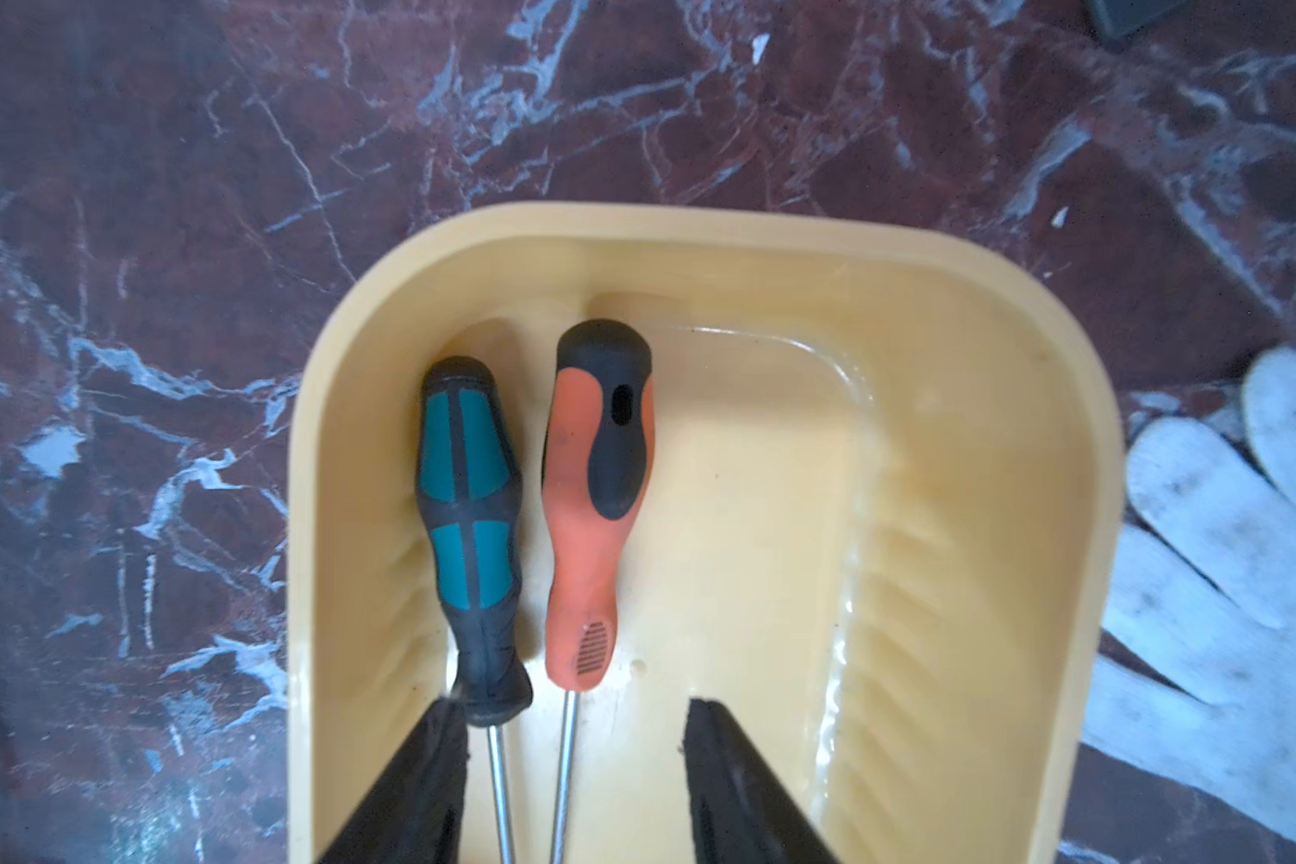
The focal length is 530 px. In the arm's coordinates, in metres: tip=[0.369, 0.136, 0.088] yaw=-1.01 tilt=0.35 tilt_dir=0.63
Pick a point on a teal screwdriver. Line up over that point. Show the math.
Teal screwdriver: at (470, 533)
Going straight down, the gripper lands at: (582, 588)
Offset right in the picture ~ -0.031 m
Offset up in the picture ~ 0.016 m
Picture right, in the arm's axes = (cos(yaw), sin(yaw)) = (cos(-1.01), sin(-1.01)) = (0.532, -0.847)
Picture up, in the arm's axes = (-sin(yaw), cos(yaw)) = (0.847, 0.532)
Move = offset right * picture right + offset up * picture up = -0.031 * (0.532, -0.847) + 0.016 * (0.847, 0.532) = (-0.003, 0.035) m
New position = tip + move = (0.369, 0.136) + (-0.003, 0.035) = (0.366, 0.171) m
Length of the move = sqrt((-0.003)**2 + 0.035**2) = 0.035 m
Lined up before the move (within 0.02 m)? 0.035 >= 0.02, so no
